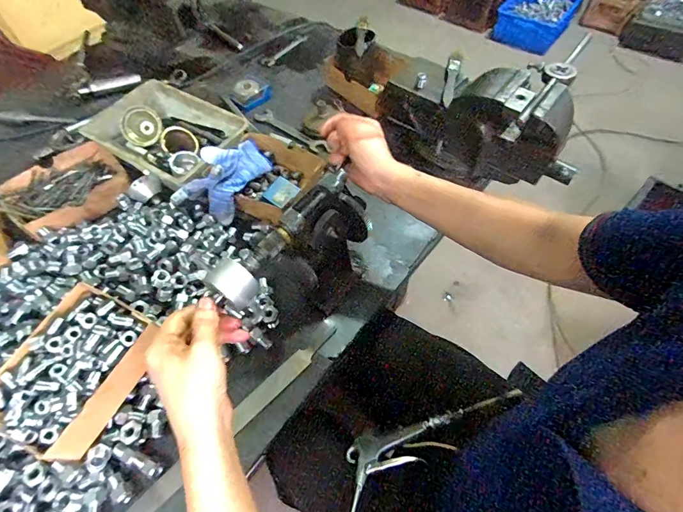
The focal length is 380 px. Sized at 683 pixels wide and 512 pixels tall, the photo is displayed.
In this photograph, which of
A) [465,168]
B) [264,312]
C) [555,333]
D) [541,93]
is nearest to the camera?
[264,312]

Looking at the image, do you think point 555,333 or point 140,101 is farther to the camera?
point 555,333

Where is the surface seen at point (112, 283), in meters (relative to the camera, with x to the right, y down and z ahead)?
(-0.316, 0.038, 0.529)

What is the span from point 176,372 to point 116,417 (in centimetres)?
20.6

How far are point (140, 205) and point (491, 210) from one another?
0.54 m

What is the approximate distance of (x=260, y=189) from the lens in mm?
651

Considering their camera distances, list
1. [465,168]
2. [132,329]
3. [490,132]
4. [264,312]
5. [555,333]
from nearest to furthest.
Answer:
1. [132,329]
2. [264,312]
3. [490,132]
4. [465,168]
5. [555,333]

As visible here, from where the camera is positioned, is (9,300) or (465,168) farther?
(465,168)

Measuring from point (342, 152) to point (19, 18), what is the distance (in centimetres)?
193.2

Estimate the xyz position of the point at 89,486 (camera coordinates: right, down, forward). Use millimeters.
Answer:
(-263, 241, 401)

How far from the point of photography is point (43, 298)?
0.52 metres

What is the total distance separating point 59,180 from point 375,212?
1.739 feet

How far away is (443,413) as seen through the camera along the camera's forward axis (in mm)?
563

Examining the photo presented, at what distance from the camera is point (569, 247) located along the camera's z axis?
0.41m

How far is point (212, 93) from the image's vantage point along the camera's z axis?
31.12 inches

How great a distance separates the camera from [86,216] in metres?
0.61

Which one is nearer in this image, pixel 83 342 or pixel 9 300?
pixel 83 342

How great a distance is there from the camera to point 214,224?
1.975 feet

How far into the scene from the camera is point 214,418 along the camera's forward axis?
0.973ft

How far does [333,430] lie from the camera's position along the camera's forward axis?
0.59m

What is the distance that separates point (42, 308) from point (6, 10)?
1.79 meters

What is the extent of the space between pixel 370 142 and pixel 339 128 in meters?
0.04

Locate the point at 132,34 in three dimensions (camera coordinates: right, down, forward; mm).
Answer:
(-503, -534, 923)
